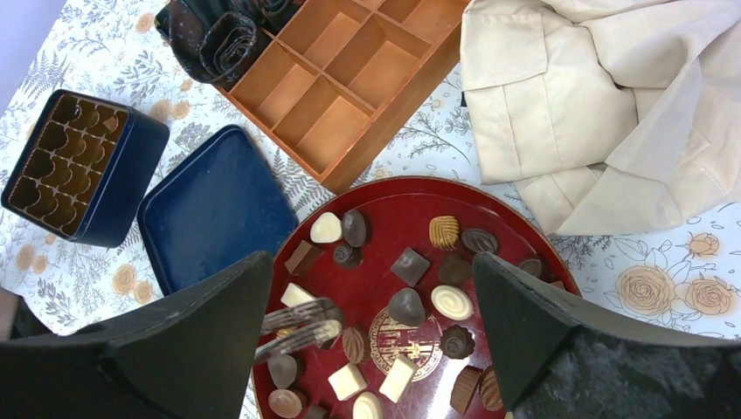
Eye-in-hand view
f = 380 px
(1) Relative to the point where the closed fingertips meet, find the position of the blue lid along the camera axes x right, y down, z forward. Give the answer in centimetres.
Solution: (-19.2, -1.6, 30.5)
